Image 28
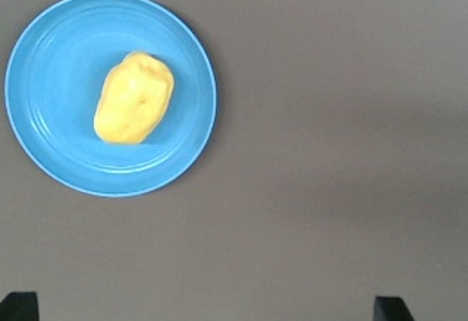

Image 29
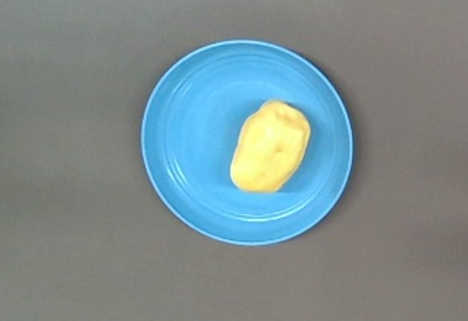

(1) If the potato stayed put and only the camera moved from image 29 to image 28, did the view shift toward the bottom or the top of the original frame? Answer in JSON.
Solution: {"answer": "the bottom"}
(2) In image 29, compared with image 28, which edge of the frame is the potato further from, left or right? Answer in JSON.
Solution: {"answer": "left"}
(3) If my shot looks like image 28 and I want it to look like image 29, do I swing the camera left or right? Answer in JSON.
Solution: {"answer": "left"}
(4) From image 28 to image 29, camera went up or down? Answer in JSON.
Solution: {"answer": "up"}
